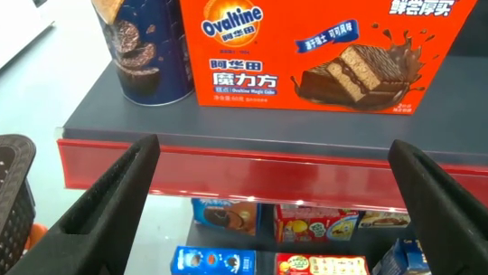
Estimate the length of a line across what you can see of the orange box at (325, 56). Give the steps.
True size ≈ 17.6 cm
Opposite edges: (191, 56), (444, 56)
Size in the image = 444 - 191 = 253 px
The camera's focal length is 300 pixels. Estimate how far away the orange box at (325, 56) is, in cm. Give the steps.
Depth = focal length × true size / size in the image = 300 × 17.6 / 253 = 20.9 cm
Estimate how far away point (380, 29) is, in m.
0.19
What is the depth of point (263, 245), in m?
0.59
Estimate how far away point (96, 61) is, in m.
1.84
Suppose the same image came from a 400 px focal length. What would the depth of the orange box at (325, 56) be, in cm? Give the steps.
Depth = focal length × true size / size in the image = 400 × 17.6 / 253 = 27.8 cm
